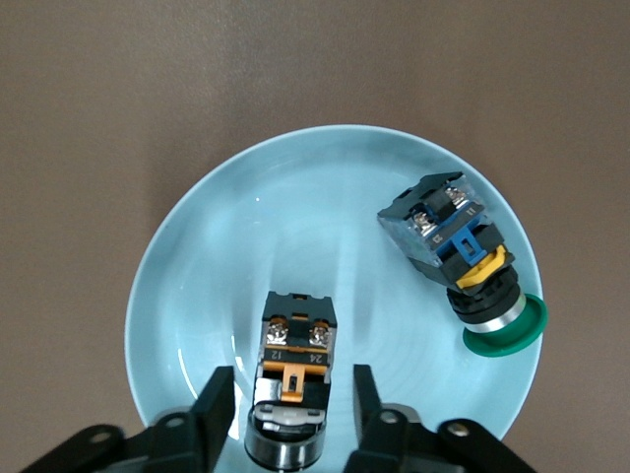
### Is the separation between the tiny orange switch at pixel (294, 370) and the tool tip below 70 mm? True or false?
True

